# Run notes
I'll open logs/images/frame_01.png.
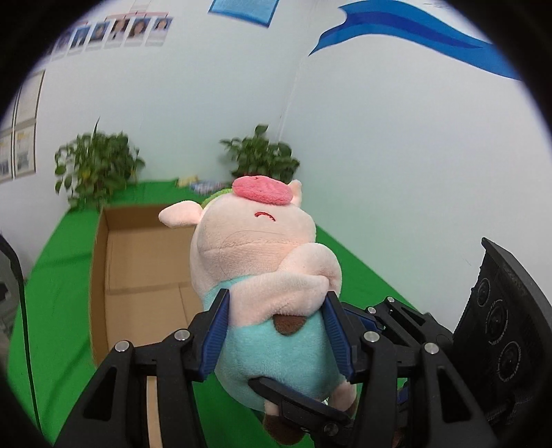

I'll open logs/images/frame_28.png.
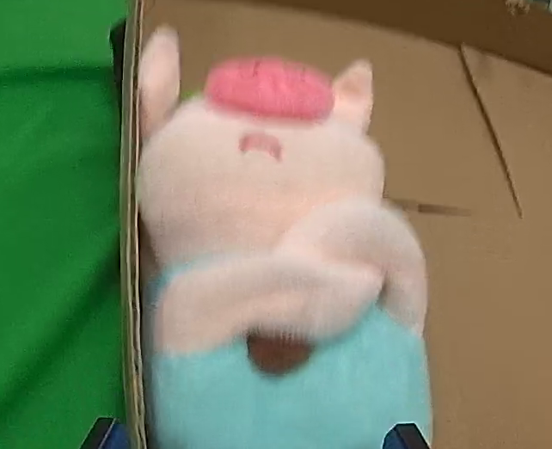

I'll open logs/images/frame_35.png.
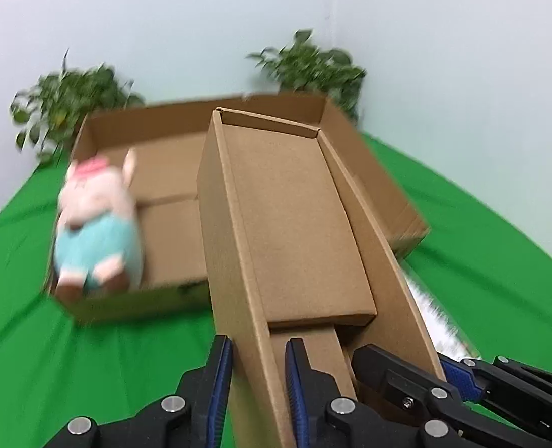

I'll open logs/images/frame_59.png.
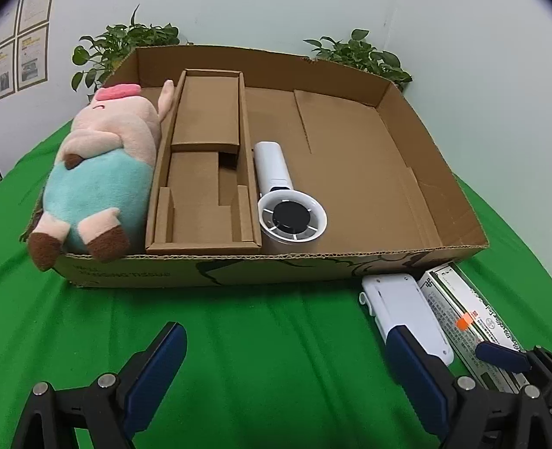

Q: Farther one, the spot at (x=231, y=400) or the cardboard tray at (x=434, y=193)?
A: The cardboard tray at (x=434, y=193)
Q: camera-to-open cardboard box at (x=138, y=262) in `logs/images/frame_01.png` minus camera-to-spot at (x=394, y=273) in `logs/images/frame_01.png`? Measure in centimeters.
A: -31 cm
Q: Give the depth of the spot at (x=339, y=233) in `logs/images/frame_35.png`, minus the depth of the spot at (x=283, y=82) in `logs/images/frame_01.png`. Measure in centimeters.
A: -87 cm
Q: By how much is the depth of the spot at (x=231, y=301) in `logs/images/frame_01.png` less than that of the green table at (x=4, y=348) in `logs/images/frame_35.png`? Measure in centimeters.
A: 15 cm
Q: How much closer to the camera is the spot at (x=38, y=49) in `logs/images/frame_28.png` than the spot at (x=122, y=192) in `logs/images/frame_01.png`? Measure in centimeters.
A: 38 cm
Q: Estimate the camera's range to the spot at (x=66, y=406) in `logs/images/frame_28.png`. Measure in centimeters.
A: 22 cm
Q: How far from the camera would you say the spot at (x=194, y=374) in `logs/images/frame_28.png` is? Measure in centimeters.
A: 14 cm
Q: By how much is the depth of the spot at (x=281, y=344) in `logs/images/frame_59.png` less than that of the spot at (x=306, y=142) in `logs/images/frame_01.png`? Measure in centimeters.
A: 86 cm
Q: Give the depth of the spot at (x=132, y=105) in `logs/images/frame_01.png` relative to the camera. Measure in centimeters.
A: 75 cm
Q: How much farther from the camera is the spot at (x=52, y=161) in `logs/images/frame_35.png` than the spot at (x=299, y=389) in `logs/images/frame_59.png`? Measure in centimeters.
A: 64 cm
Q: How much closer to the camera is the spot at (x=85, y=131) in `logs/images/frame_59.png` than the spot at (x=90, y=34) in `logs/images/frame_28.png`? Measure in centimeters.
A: 34 cm
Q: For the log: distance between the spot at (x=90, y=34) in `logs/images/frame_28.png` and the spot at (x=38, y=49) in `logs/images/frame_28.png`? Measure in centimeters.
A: 6 cm
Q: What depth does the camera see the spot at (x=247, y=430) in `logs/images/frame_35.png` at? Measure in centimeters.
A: 10 cm
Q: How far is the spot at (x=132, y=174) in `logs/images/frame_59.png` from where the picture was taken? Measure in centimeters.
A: 17 cm
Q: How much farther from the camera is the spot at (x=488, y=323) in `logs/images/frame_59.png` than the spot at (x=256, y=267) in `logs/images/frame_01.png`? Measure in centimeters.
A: 8 cm
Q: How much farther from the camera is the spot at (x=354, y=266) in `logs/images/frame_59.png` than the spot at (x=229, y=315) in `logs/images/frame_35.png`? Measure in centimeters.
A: 9 cm
